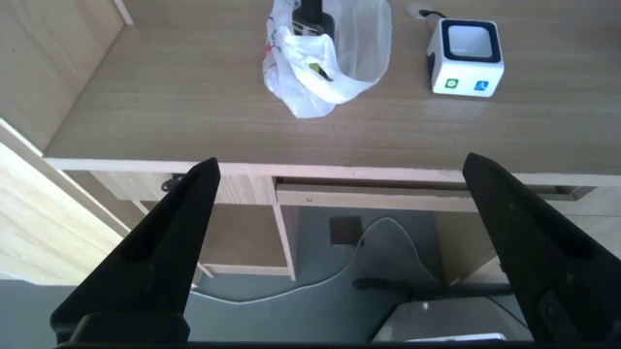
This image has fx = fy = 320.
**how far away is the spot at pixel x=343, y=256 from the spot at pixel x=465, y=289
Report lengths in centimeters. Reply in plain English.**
Best guess: 39.4 centimeters.

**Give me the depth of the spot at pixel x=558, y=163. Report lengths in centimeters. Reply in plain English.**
44.1 centimeters from the camera.

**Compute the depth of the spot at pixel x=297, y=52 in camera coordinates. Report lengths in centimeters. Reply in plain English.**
38.4 centimeters from the camera.

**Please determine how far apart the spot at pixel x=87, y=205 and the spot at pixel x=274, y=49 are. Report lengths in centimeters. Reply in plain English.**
Somewhere around 41.1 centimeters.

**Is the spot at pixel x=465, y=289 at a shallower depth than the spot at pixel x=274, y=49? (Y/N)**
N

